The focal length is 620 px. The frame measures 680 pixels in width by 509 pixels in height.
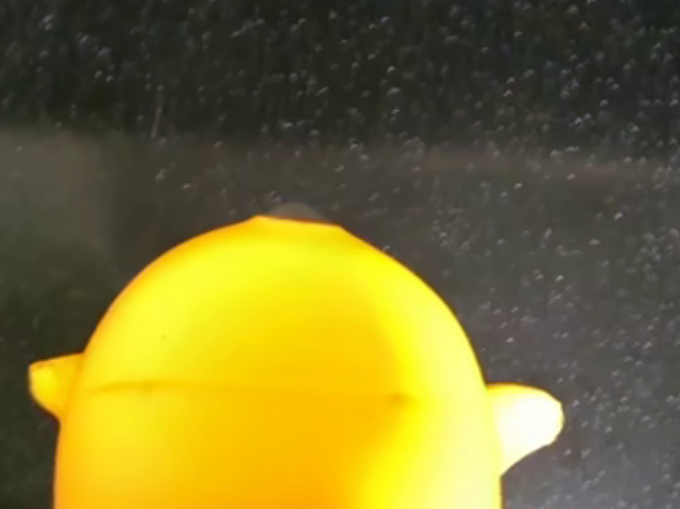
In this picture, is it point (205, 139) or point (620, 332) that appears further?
point (205, 139)

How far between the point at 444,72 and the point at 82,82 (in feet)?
0.430

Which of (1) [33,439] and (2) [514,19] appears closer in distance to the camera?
(1) [33,439]

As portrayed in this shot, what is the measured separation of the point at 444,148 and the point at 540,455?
9.6 cm

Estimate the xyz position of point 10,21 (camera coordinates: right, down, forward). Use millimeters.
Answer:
(-132, -94, 229)

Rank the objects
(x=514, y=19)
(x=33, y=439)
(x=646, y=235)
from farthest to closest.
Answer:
(x=514, y=19), (x=646, y=235), (x=33, y=439)

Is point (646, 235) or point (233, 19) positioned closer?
point (646, 235)

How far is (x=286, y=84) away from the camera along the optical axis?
217mm

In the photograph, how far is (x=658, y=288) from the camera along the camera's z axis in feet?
0.631

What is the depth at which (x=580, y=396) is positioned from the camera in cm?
18.2

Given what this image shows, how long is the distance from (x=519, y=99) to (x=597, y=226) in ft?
0.158

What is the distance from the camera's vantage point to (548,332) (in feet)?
0.618

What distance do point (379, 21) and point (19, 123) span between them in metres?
0.137

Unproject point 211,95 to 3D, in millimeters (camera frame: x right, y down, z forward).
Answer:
(-46, -57, 216)

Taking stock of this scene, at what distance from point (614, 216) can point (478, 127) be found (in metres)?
0.049

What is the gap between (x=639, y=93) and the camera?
213mm

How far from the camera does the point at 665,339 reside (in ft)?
0.616

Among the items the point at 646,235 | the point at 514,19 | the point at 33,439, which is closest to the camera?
the point at 33,439

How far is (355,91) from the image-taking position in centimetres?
21.5

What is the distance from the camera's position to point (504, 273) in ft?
0.637

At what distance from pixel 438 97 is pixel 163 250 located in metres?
0.105

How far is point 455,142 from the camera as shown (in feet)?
0.684

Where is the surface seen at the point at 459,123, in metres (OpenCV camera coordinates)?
(0.038, -0.043, 0.211)
